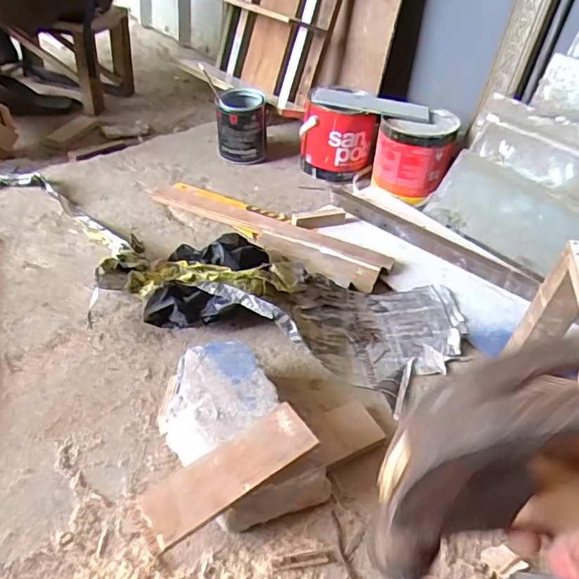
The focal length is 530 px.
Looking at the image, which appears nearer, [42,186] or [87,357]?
[87,357]

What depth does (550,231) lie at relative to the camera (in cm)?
92.2

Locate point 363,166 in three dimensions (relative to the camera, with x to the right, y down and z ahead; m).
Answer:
(0.158, -0.264, 1.130)

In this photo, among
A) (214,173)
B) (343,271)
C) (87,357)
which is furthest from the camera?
(214,173)

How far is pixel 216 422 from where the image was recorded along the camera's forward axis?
1.844 feet

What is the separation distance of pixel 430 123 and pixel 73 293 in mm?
719

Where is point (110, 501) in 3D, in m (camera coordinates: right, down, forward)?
(-0.190, 0.225, 0.560)

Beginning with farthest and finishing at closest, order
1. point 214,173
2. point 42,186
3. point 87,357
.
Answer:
1. point 214,173
2. point 42,186
3. point 87,357

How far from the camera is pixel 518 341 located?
0.734m

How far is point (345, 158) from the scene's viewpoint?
3.602ft

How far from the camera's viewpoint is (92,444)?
607mm

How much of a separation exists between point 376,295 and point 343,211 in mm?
207

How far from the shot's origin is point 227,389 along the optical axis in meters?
0.598

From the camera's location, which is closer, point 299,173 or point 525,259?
point 525,259

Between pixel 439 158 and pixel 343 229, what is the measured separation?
254 mm

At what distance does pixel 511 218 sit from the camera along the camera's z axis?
962 millimetres

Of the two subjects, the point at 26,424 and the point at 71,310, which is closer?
the point at 26,424

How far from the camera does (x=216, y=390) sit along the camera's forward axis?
595 millimetres

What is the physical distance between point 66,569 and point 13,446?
159 mm

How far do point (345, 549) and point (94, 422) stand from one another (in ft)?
1.052

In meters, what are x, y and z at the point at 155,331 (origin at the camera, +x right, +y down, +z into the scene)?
(-0.190, 0.059, 0.749)

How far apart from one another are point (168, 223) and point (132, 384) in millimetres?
365

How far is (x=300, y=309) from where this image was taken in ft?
2.534
